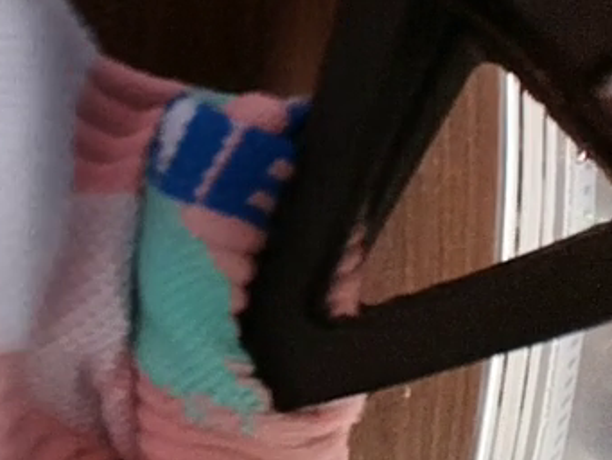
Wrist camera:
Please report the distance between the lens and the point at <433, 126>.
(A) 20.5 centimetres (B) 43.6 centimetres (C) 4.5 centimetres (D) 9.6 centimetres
D
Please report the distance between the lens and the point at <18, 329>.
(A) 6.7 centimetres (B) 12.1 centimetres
A
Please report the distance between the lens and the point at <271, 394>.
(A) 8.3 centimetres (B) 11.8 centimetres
A
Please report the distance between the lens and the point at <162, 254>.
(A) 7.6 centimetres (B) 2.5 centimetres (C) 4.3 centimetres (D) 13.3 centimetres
A
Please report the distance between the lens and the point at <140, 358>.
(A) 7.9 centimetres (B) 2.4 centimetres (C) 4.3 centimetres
A
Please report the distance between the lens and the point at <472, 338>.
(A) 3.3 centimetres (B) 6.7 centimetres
B
